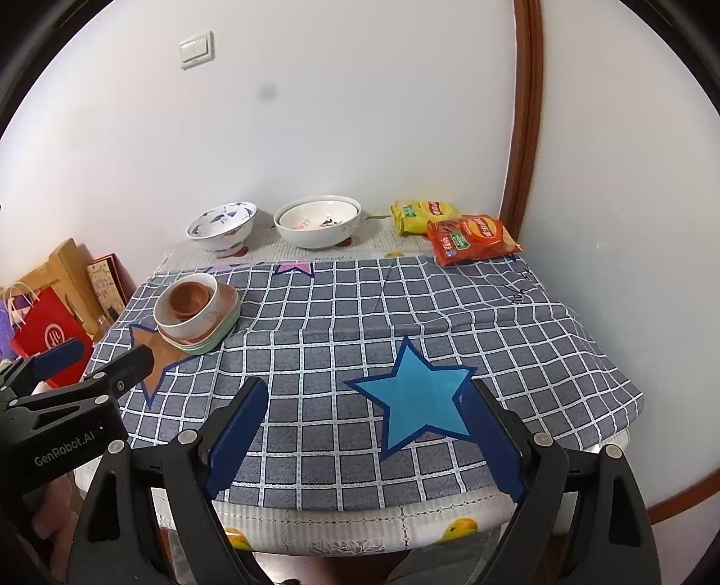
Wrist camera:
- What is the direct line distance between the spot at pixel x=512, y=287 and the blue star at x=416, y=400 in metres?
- 0.304 meters.
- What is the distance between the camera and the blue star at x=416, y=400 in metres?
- 0.326 meters.
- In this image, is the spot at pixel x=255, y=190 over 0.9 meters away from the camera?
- No.
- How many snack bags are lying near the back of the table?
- Two
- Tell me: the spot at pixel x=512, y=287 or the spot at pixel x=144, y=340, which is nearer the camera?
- The spot at pixel x=144, y=340.
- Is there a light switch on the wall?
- Yes, up on the left.
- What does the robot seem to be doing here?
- It seems to be getting ready to handle or tidy the things on the table.
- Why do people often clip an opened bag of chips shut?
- Closing the bag keeps out moist air so the chips stay crisp for longer.
